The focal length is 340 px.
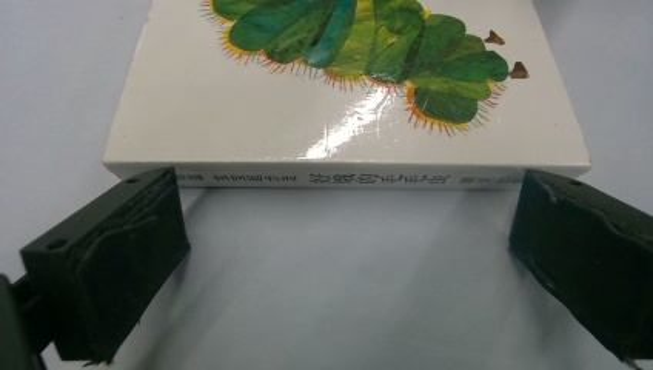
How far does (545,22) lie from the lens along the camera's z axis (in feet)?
0.421

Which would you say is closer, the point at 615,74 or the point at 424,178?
the point at 424,178

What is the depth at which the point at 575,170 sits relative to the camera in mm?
82

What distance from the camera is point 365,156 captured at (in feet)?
0.260

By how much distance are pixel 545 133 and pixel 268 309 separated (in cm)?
8.3

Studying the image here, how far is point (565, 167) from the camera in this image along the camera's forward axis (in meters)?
0.081

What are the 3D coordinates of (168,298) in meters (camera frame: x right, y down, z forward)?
(-0.042, 0.030, 0.088)

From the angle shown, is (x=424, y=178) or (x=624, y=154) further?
(x=624, y=154)

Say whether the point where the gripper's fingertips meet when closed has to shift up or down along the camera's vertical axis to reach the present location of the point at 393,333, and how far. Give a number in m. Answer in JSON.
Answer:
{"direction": "down", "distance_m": 0.036}

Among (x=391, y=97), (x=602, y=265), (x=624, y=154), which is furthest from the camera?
(x=624, y=154)

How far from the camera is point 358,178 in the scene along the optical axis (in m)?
0.086

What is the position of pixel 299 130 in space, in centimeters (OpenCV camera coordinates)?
(-0.7, -1.3, 8.1)

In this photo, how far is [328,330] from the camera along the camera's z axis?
0.085 meters

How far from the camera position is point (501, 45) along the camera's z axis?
0.091 metres

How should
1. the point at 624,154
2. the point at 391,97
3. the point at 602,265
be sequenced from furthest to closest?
the point at 624,154 → the point at 391,97 → the point at 602,265

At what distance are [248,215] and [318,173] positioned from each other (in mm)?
27

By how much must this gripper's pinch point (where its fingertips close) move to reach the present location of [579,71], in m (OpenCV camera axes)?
(0.081, -0.043, 0.008)

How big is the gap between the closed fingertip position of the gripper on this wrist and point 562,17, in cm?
10.8

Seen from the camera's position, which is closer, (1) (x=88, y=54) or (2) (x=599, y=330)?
(2) (x=599, y=330)

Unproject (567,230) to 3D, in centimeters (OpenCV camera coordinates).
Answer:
(4.9, 0.9, 6.8)

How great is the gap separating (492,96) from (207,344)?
0.096 meters

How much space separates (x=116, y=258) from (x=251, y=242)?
1.49 inches

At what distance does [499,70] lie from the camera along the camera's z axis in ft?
0.288

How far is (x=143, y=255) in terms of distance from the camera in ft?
0.223

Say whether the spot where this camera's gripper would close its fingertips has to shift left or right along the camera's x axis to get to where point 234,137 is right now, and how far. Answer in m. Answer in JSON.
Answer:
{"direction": "left", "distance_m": 0.032}

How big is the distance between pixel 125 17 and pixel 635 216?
0.163 metres

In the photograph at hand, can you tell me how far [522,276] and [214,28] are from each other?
0.109 meters
